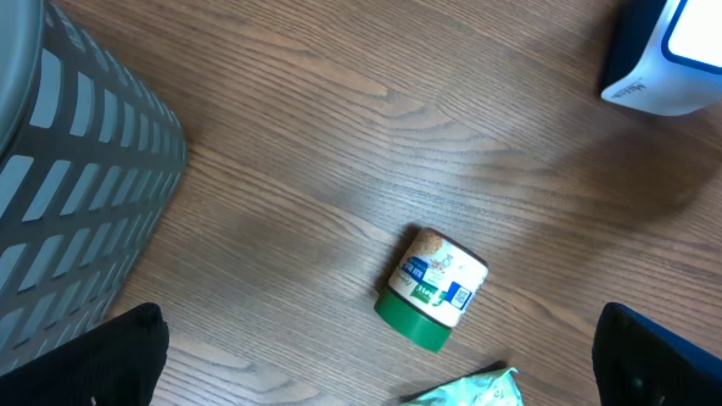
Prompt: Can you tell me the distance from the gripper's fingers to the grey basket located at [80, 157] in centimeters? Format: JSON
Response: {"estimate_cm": 13.8}

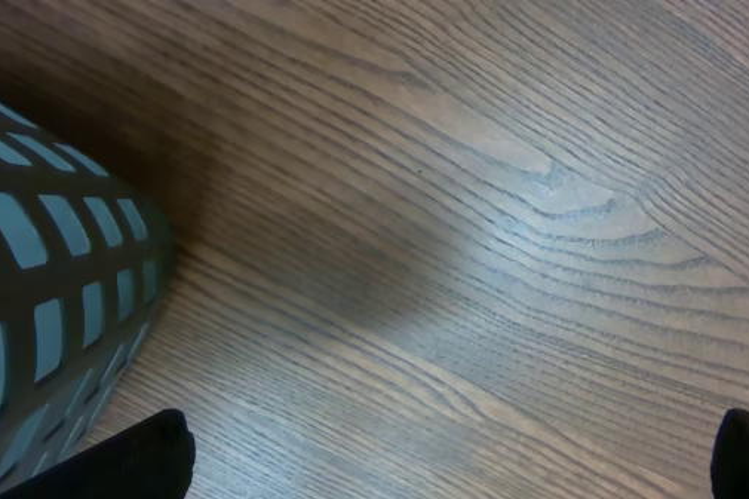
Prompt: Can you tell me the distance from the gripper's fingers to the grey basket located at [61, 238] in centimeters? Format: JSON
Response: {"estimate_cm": 11.4}

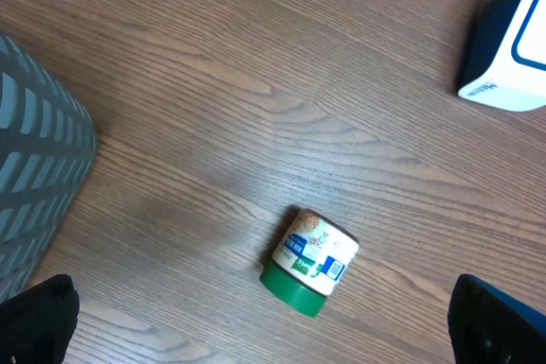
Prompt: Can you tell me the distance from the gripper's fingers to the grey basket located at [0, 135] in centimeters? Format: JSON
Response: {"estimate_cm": 13.2}

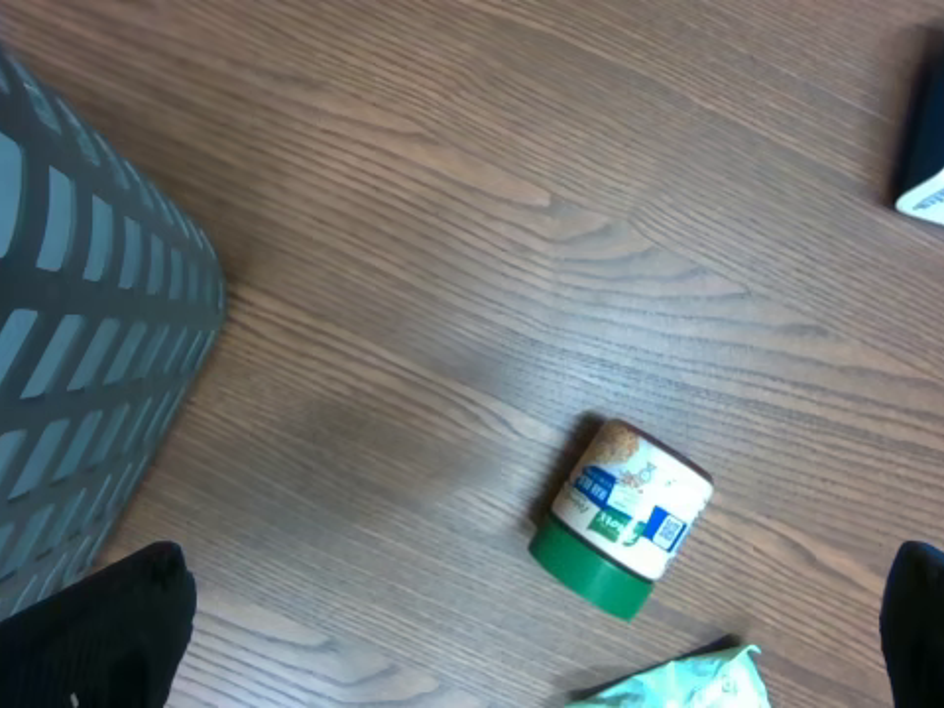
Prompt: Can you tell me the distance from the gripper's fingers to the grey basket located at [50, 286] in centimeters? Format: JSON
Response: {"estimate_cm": 13.4}

